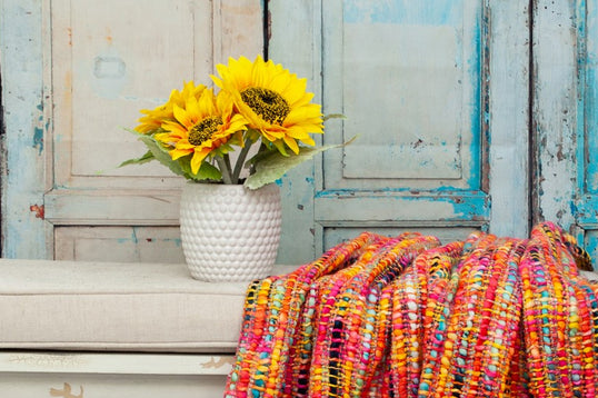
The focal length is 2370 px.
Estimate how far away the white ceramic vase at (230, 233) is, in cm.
329.2
